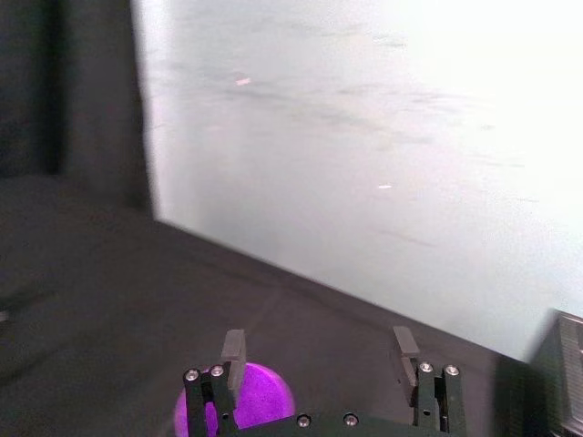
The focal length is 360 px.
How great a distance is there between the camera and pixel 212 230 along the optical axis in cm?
94.8

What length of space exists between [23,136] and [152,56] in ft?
1.036

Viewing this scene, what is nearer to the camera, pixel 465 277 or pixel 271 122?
pixel 465 277

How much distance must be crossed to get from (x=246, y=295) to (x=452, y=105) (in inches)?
16.31

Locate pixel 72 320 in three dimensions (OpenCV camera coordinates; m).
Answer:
(-0.244, 0.105, 0.391)

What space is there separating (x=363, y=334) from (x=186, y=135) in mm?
653

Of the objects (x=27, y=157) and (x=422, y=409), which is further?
(x=27, y=157)

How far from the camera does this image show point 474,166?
56.1 centimetres

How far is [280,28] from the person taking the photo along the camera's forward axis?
0.631 m

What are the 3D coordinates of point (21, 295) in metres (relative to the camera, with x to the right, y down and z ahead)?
(-0.321, 0.084, 0.417)

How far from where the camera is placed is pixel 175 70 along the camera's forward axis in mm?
787

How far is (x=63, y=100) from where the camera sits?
0.717m

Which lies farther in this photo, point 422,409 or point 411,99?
point 411,99

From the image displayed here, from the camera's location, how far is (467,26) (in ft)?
1.615

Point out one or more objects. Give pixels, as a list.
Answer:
- purple cup (261, 400)

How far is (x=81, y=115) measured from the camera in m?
0.749

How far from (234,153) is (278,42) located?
25.4cm

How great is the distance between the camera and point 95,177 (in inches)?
31.77
